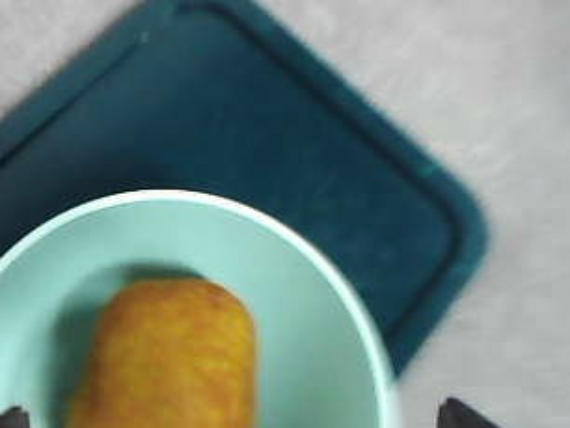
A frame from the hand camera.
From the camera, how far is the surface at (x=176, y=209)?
9.9 inches
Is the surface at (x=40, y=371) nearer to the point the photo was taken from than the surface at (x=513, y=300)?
Yes
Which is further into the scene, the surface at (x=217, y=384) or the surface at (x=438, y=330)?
The surface at (x=438, y=330)
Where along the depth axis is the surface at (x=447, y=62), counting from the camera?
14.4 inches
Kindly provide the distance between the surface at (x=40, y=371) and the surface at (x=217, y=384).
2.4 inches
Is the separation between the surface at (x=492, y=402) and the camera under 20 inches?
Yes
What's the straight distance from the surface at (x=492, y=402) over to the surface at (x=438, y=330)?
1.3 inches
